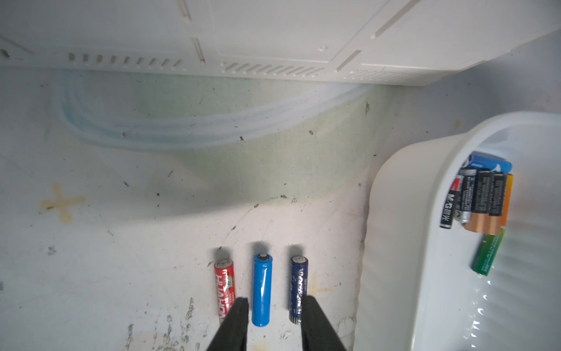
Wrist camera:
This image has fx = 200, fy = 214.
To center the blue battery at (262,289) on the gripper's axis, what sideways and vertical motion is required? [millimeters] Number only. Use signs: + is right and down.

-9, 39

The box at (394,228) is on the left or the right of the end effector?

right

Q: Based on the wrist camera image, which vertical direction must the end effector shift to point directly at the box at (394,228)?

up

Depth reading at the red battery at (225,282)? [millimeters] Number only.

136

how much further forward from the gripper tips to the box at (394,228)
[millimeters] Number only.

34

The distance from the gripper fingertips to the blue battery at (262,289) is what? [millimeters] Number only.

52

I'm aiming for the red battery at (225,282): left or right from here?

left

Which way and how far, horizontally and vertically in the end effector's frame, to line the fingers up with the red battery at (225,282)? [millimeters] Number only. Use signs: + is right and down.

-35, 30

